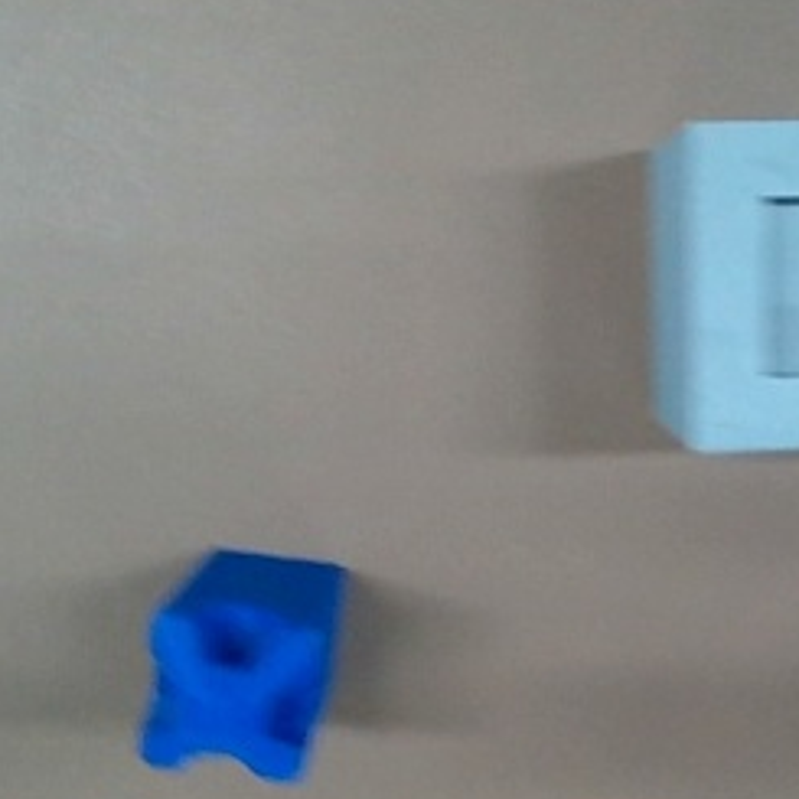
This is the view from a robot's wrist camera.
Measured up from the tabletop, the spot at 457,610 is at 0.0 cm.
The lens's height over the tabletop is 42.3 cm.
